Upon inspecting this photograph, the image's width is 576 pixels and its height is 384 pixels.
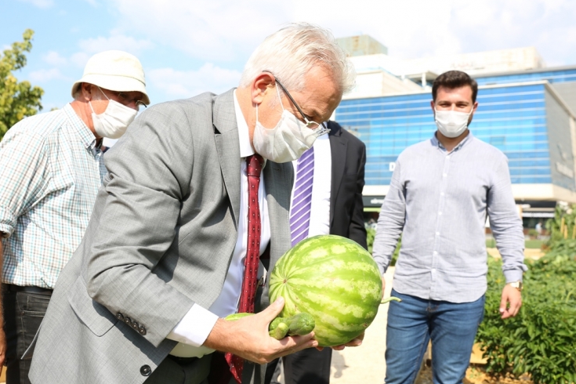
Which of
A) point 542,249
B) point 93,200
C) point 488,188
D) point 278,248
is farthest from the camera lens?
point 542,249

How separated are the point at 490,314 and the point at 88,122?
14.0 ft

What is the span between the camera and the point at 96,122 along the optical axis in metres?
3.18

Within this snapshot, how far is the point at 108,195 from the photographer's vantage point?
1815mm

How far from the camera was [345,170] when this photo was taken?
4110mm

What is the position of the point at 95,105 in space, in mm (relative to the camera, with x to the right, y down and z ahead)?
(-1121, -504, 3198)

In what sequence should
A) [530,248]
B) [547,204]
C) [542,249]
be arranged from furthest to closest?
[547,204] → [530,248] → [542,249]

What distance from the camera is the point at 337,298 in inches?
72.1

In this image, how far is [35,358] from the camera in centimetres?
200

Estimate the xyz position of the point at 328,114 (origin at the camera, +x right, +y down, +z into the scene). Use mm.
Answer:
(159, -304, 2157)

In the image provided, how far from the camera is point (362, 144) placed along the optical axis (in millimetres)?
4343

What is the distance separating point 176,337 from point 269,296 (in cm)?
39

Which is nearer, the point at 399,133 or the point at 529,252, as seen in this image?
the point at 529,252

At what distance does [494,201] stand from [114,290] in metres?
3.03

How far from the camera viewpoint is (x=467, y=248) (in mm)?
3845

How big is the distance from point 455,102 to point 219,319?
2.93 m

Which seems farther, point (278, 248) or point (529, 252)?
point (529, 252)

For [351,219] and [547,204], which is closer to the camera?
[351,219]

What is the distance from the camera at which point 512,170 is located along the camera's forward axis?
71883 mm

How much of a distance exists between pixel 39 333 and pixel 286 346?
984mm

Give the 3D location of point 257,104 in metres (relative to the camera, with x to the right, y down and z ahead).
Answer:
(-0.12, -0.33, 2.10)

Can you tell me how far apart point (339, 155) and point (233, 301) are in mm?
2120

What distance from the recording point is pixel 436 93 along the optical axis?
4244 mm
